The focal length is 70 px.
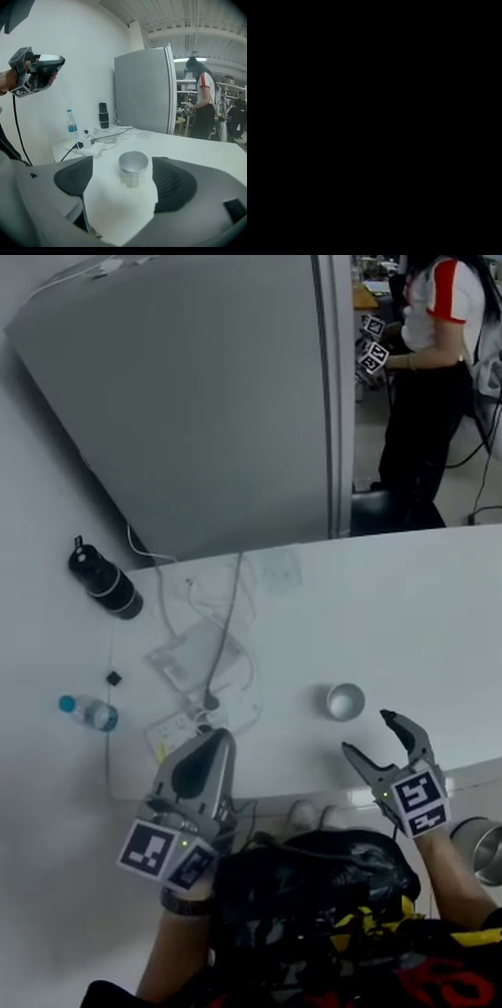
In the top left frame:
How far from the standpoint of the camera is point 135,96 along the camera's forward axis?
24.95 inches

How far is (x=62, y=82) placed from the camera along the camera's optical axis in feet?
1.30

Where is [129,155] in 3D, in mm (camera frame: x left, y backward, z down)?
(-20, -222, 101)

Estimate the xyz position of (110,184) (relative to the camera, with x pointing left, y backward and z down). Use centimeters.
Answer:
(4.1, -19.7, 20.4)

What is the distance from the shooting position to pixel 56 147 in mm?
375

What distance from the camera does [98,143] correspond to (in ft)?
1.26

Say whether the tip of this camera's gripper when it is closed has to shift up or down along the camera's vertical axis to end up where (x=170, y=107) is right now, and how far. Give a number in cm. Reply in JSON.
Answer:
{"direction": "up", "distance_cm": 18.2}

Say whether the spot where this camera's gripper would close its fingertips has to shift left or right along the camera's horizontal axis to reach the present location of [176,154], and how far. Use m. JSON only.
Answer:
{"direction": "right", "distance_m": 0.282}

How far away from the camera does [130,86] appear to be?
62.5cm

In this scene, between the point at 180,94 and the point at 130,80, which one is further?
the point at 180,94

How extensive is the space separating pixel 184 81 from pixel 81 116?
3.34 metres

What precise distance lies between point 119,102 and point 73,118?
451 mm

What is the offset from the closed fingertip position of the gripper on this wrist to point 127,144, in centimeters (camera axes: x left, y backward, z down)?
(-3.8, -31.8, 8.0)

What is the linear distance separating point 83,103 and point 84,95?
78mm

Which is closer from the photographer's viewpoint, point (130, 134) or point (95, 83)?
point (130, 134)

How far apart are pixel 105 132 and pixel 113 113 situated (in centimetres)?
37.4

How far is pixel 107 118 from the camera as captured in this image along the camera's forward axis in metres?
0.70

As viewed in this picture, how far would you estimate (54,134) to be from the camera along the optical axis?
403 millimetres

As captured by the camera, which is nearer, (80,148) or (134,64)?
(80,148)

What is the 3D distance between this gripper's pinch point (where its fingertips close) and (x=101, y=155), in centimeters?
27.1

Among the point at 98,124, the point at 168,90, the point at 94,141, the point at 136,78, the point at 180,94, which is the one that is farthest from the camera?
the point at 180,94

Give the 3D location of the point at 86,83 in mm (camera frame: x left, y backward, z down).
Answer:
(333, -557, -364)

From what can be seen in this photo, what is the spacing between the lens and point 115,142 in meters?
0.44

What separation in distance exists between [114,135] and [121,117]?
0.905 ft

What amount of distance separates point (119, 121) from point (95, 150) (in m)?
0.48

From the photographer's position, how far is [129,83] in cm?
61.9

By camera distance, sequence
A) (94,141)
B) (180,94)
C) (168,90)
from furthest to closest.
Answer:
(180,94)
(168,90)
(94,141)
